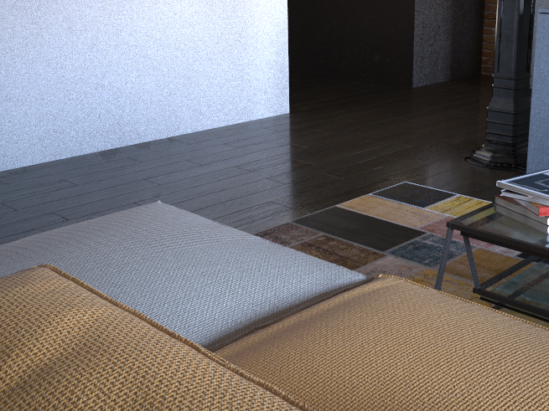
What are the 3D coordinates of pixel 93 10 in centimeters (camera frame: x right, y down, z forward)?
(-103, -111, 422)

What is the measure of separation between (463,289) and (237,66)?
117 inches

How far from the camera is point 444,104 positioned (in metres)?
5.66

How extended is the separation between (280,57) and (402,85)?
1644 millimetres

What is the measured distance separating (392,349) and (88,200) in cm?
250

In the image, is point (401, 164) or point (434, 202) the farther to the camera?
point (401, 164)

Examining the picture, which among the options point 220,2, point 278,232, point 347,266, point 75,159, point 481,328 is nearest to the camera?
point 481,328

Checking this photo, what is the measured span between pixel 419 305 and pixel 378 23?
5.40 m

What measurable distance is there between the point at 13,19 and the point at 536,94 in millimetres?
2711

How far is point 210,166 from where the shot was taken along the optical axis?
4050mm

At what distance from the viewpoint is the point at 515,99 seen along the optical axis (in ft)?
12.6

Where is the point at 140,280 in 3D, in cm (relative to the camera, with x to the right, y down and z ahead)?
(-29, 16, 164)

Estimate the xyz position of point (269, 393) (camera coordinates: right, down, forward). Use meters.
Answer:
(0.00, 0.20, 0.79)

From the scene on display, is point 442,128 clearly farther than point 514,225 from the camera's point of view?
Yes

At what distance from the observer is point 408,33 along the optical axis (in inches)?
249

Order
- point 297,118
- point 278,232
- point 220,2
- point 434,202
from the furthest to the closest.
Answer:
1. point 297,118
2. point 220,2
3. point 434,202
4. point 278,232

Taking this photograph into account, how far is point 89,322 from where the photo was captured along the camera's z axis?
931mm

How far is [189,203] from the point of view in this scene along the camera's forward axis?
11.3 feet

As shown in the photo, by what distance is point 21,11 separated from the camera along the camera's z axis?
3941 mm

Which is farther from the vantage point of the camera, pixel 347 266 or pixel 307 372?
pixel 347 266

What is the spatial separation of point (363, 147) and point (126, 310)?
138 inches

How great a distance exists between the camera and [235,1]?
192 inches

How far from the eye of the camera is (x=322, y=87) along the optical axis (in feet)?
21.4
